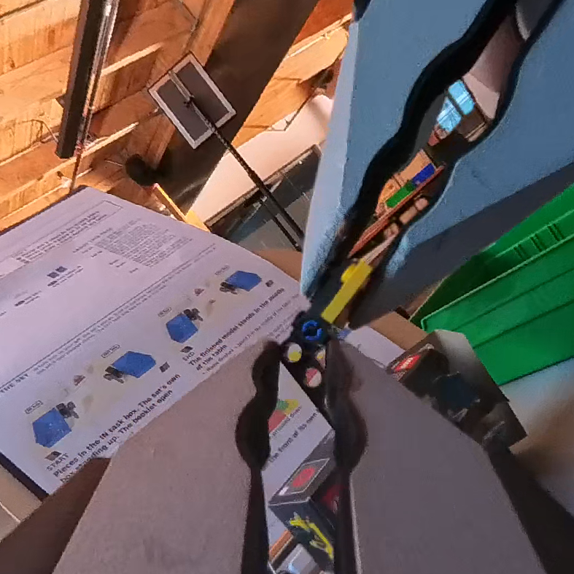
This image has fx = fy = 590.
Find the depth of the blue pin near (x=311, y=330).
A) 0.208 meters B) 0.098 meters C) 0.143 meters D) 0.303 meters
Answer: C) 0.143 meters
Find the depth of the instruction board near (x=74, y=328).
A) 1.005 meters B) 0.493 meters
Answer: B) 0.493 meters
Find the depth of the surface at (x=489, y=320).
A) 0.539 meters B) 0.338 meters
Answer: A) 0.539 meters
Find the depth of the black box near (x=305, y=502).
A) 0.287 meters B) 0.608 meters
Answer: A) 0.287 meters
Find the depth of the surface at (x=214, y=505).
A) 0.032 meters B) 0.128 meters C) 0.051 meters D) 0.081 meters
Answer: D) 0.081 meters
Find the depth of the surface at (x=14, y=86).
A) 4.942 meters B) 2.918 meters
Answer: A) 4.942 meters
